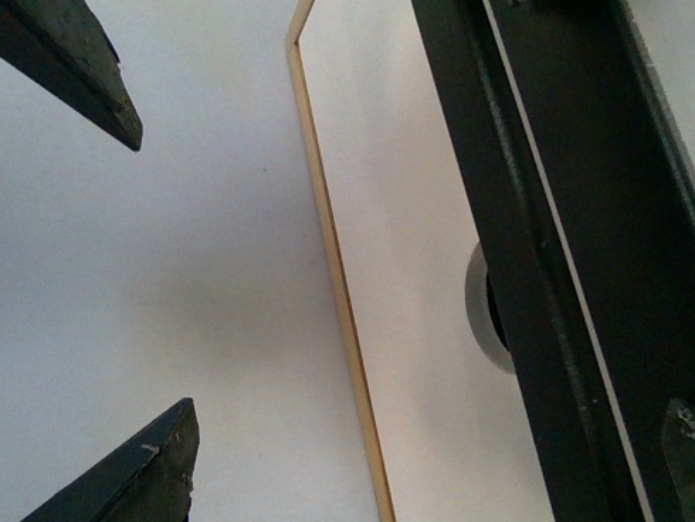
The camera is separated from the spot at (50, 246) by 22.1 cm.
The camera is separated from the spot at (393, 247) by 20.4 cm.
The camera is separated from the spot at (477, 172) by 10.6 cm.
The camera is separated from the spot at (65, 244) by 22.3 cm.
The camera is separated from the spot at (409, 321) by 19.8 cm.
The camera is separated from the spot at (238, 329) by 23.5 cm.
